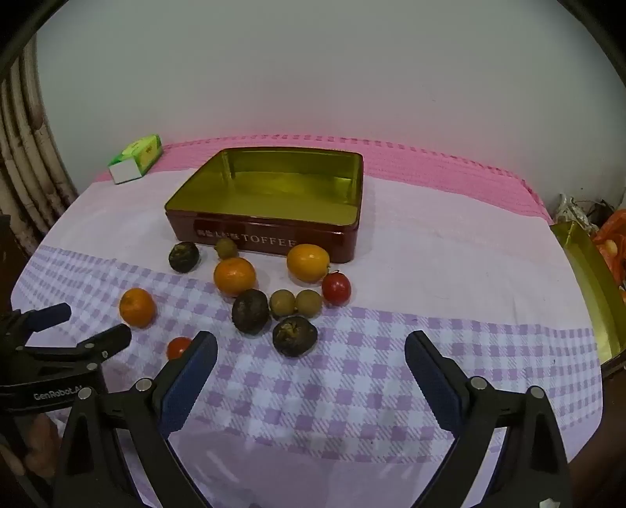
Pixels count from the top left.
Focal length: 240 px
Tell me how wide the dark wrinkled fruit @ column 294, row 335 is. A rough figure will do.
Answer: 4 centimetres
Of the two, the dark wrinkled fruit @ column 294, row 335 and the pink-and-lilac cloth, which one is farther back?
Answer: The pink-and-lilac cloth
Please compute the straight-line distance between the dark wrinkled fruit @ column 294, row 335 and the pink-and-lilac cloth @ column 459, row 258. A rough figure will do.
Answer: 22 centimetres
Depth reading at the tangerine @ column 233, row 276? A rough figure will do.
Answer: 21 centimetres
